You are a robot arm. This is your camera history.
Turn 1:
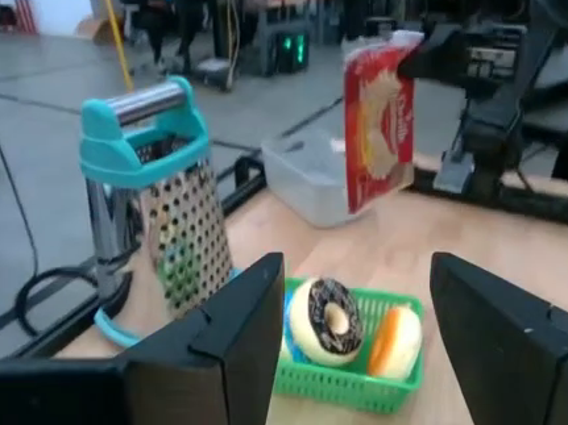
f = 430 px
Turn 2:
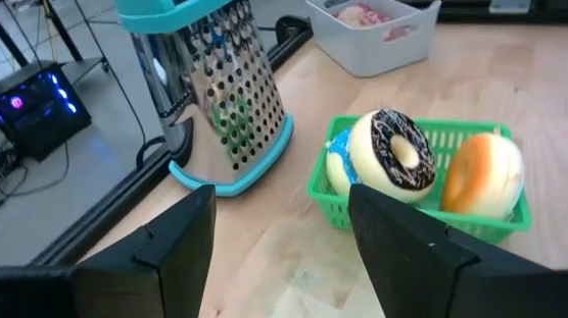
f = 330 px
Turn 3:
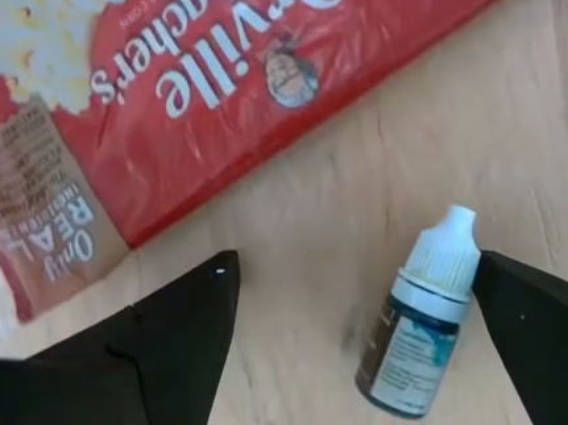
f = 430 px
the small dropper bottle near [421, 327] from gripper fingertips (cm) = 2.3
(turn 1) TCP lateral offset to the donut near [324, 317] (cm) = left: 0.4
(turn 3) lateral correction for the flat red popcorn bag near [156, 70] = left
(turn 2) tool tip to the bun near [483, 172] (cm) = 19.7
